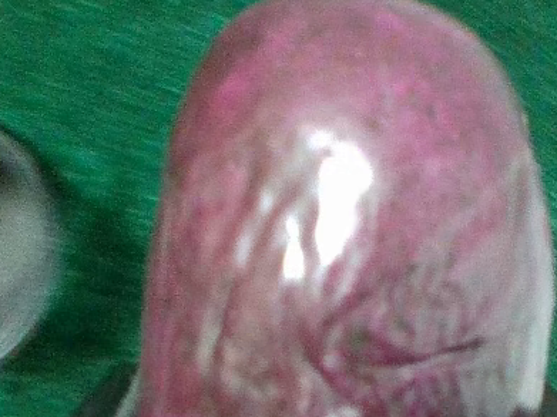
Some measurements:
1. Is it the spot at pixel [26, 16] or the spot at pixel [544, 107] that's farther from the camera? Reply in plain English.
The spot at pixel [544, 107].
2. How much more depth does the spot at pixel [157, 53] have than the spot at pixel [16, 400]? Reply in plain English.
Estimated 25.7 cm.
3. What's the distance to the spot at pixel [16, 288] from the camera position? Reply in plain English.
It's roughly 33.8 cm from the lens.
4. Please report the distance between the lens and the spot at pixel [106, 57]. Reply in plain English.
The camera is 35.4 cm from the spot at pixel [106, 57].
